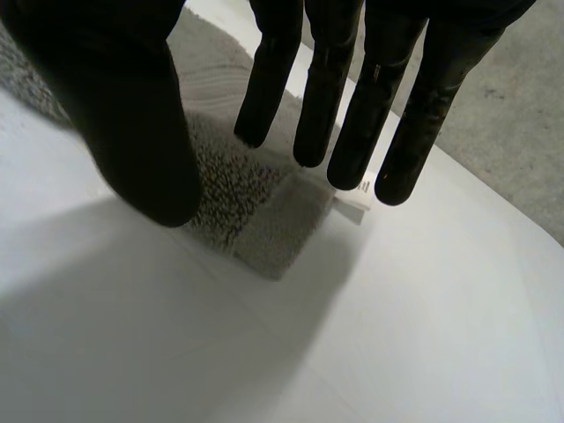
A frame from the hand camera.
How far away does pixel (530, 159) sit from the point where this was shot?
20.6 inches
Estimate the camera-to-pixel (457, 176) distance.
20.0 inches
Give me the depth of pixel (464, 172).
21.2 inches
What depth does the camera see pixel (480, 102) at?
20.8 inches
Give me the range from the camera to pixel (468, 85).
20.7 inches
